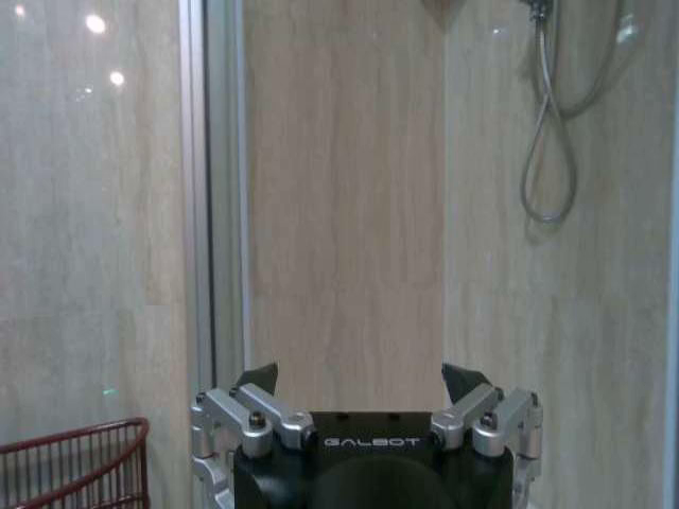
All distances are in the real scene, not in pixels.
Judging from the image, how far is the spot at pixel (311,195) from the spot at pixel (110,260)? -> 53.7 centimetres.
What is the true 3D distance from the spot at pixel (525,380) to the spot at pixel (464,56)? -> 81.1 centimetres.
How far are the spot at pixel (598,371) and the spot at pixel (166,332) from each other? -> 106.9 centimetres.
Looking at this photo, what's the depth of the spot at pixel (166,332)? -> 88.5 centimetres.
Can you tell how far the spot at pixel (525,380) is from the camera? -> 90.6 centimetres.
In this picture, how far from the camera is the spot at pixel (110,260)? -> 83.0 centimetres.
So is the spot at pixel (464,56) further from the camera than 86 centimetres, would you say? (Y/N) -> Y.
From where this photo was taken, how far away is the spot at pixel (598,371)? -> 81.4 centimetres.
